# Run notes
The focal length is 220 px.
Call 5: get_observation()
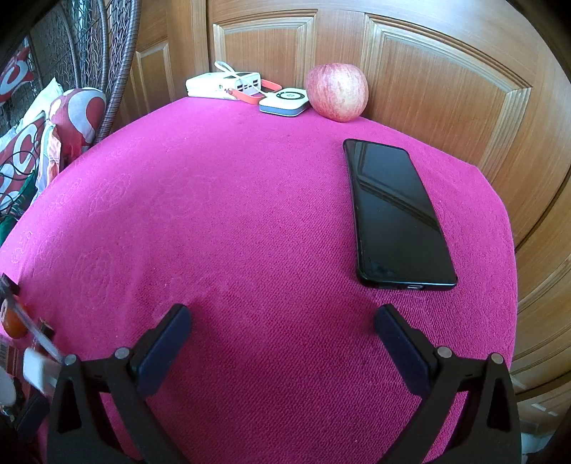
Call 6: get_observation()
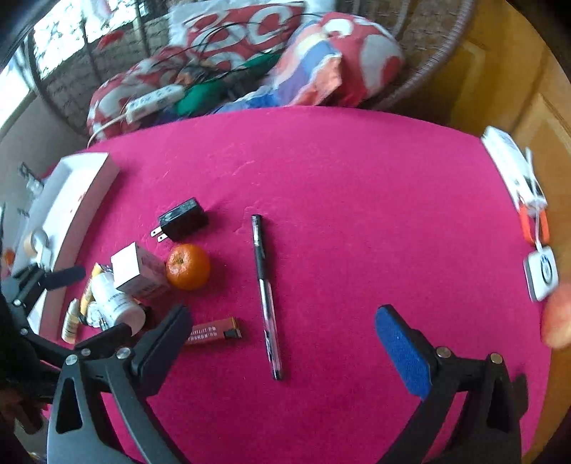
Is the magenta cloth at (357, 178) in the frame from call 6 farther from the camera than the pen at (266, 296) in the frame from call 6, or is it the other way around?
The magenta cloth

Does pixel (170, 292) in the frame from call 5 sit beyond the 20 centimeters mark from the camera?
No

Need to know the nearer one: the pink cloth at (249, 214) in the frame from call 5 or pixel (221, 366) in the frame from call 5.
Pixel (221, 366) in the frame from call 5

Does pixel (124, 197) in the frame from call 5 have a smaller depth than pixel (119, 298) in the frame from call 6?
No

